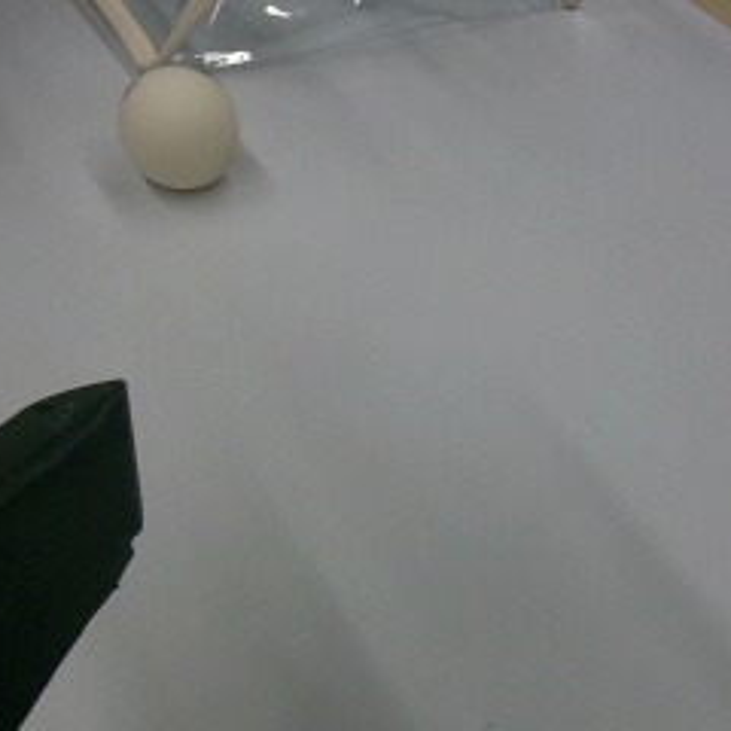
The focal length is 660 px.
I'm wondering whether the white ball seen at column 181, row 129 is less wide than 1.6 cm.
Nope.

